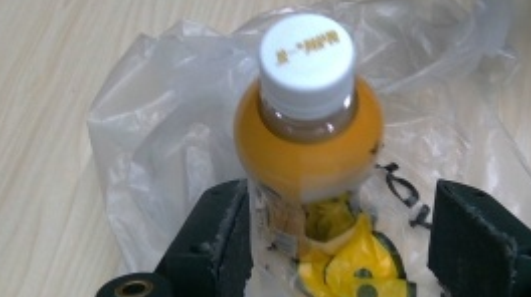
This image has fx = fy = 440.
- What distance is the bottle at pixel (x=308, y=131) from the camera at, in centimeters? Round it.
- about 15 cm
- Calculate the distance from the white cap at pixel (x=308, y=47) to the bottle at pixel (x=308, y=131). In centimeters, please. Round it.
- about 3 cm
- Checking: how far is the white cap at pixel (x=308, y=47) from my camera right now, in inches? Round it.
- about 5 in
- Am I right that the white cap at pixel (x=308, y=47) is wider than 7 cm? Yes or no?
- no
